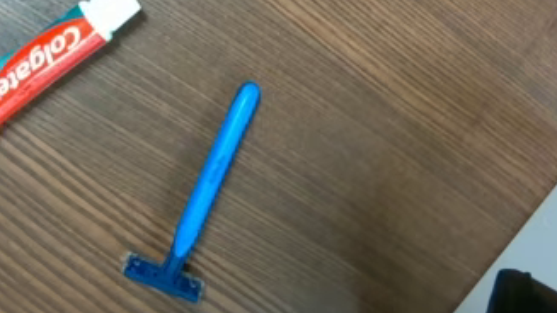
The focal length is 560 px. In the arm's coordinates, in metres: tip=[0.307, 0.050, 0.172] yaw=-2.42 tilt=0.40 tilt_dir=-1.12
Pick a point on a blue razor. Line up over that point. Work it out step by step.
Blue razor: pixel (210, 186)
Where the gripper would land: (182, 142)
Offset right in the image ≈ 0.013 m
Offset up in the image ≈ -0.020 m
Image right, in the arm's axes = (cos(yaw), sin(yaw)) = (cos(-2.42), sin(-2.42)) = (-0.751, -0.661)
Image up, in the arm's axes = (-sin(yaw), cos(yaw)) = (0.661, -0.751)
Move = offset right × image right + offset up × image up = 0.013 × (-0.751, -0.661) + (-0.020) × (0.661, -0.751) = (-0.023, 0.006) m
New position = tip + move = (0.307, 0.050) + (-0.023, 0.006) = (0.284, 0.056) m
Length of the move = √((-0.023)² + 0.006²) = 0.024 m
Already lined up (within 0.02 m)? 0.024 ≥ 0.02, so no
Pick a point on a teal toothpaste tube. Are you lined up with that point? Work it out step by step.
Teal toothpaste tube: pixel (4, 87)
Where the gripper would land: (182, 142)
Offset right in the image ≈ -0.081 m
Offset up in the image ≈ 0.027 m
Image right, in the arm's axes = (cos(yaw), sin(yaw)) = (cos(-2.42), sin(-2.42)) = (-0.751, -0.661)
Image up, in the arm's axes = (-sin(yaw), cos(yaw)) = (0.661, -0.751)
Move = offset right × image right + offset up × image up = -0.081 × (-0.751, -0.661) + 0.027 × (0.661, -0.751) = (0.079, 0.033) m
New position = tip + move = (0.307, 0.050) + (0.079, 0.033) = (0.386, 0.083) m
Length of the move = √(0.079² + 0.033²) = 0.086 m
Lined up (within 0.02 m)? 0.086 ≥ 0.02, so no
